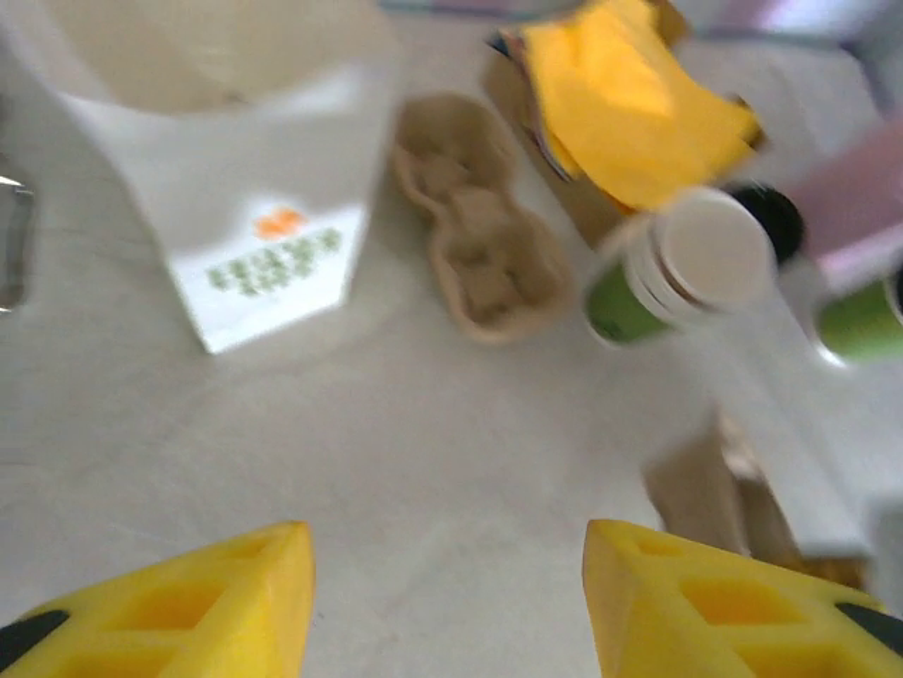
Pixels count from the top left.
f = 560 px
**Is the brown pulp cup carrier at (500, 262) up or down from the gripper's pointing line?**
Down

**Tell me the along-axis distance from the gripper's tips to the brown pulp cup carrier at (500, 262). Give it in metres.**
0.389 meters

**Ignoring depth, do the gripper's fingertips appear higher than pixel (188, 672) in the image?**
Yes

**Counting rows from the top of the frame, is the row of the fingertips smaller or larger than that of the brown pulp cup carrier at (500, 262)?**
Larger

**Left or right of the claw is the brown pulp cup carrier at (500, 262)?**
Right

